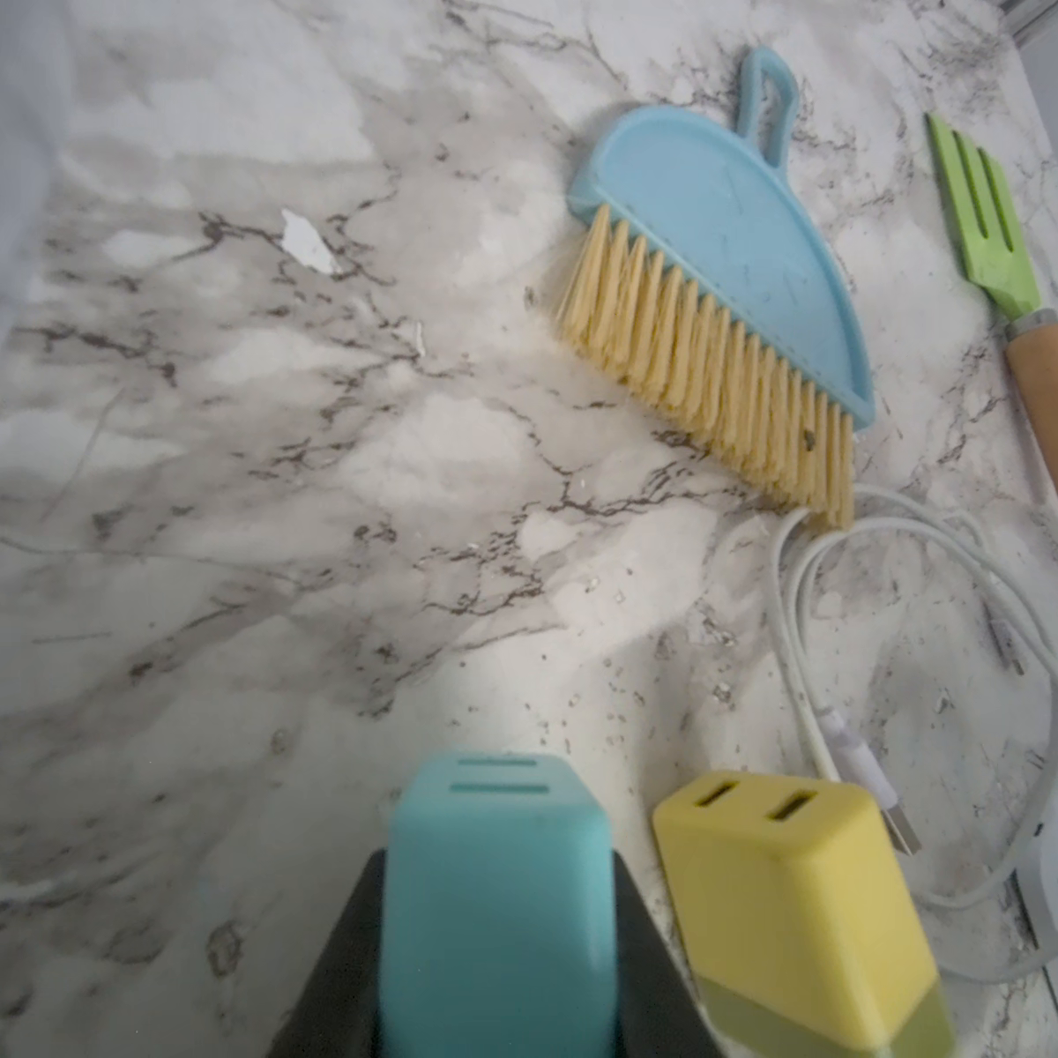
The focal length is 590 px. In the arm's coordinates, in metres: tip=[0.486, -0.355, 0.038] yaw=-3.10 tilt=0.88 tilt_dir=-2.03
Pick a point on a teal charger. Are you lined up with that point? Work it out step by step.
Teal charger: at (497, 871)
Going straight down, the gripper lands at: (431, 851)
Gap right in the picture ≈ -0.015 m (measured parallel to the ground, though from here the point appears right of the landing spot)
Gap up in the picture ≈ 0.007 m (measured parallel to the ground, though from here the point appears below the landing spot)
Picture right, in the arm's axes = (cos(yaw), sin(yaw)) = (cos(-3.10), sin(-3.10)) = (-0.999, -0.042)
Picture up, in the arm's axes = (-sin(yaw), cos(yaw)) = (0.042, -0.999)
Move = gap right × picture right + gap up × picture up = -0.015 × (-0.999, -0.042) + 0.007 × (0.042, -0.999) = (0.015, -0.006) m
New position = tip + move = (0.486, -0.355) + (0.015, -0.006) = (0.501, -0.361) m
Distance to move = √(0.015² + (-0.006)²) = 0.016 m
Lined up (within 0.02 m)? 0.016 < 0.02, so yes
